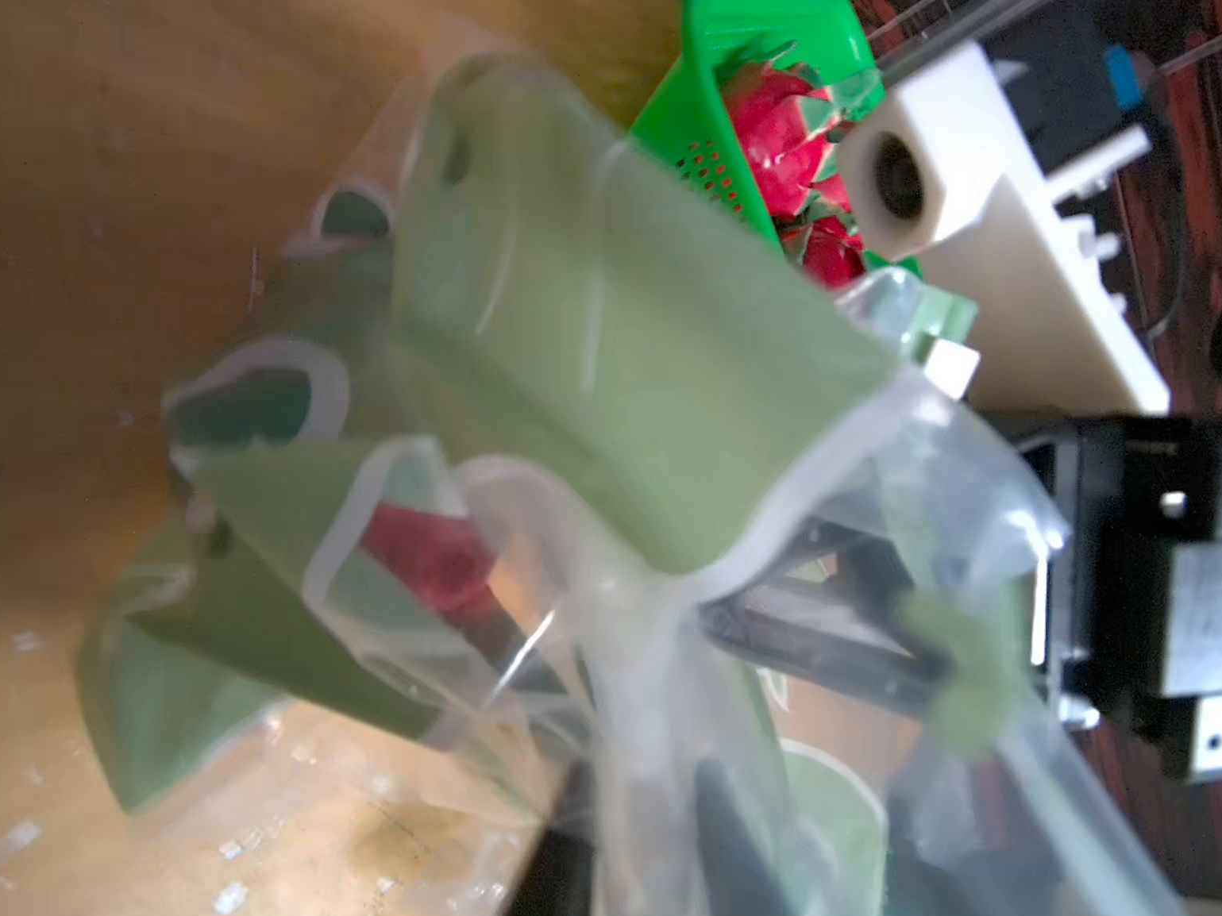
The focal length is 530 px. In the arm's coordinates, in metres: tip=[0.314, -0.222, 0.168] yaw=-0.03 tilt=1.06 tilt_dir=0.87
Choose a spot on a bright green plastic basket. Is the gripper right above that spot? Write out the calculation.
Bright green plastic basket: at (731, 31)
Where the gripper would land: (322, 716)
Error right in the image ≈ 0.150 m
Error up in the image ≈ 0.377 m
Image right, in the arm's axes = (cos(yaw), sin(yaw)) = (cos(-0.03), sin(-0.03)) = (1.000, -0.030)
Image up, in the arm's axes = (-sin(yaw), cos(yaw)) = (0.030, 1.000)
Move = error right × image right + error up × image up = 0.150 × (1.000, -0.030) + 0.377 × (0.030, 1.000) = (0.161, 0.372) m
Goal = tip + move = (0.314, -0.222) + (0.161, 0.372) = (0.475, 0.150) m
Distance to move = √(0.161² + 0.372²) = 0.405 m
Lined up (within 0.02 m)? 0.405 ≥ 0.02, so no
